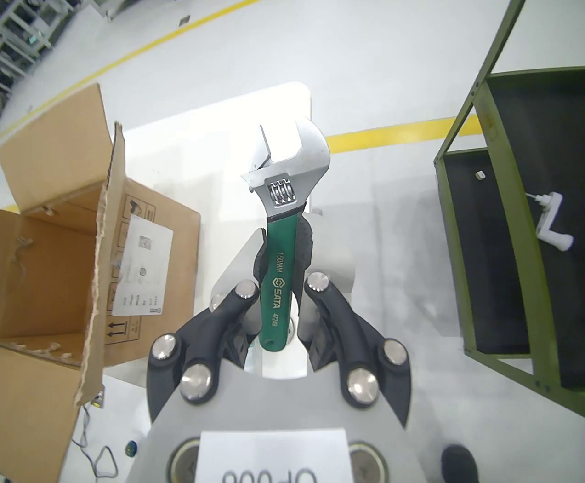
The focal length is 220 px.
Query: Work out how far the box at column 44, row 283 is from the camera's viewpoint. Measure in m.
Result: 0.389 metres
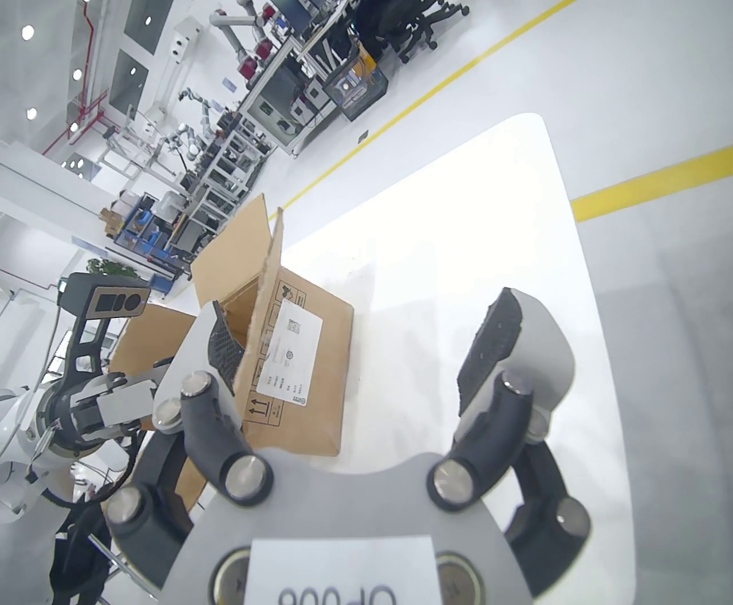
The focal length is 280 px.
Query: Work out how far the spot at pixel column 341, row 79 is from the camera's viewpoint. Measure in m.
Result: 2.485 metres
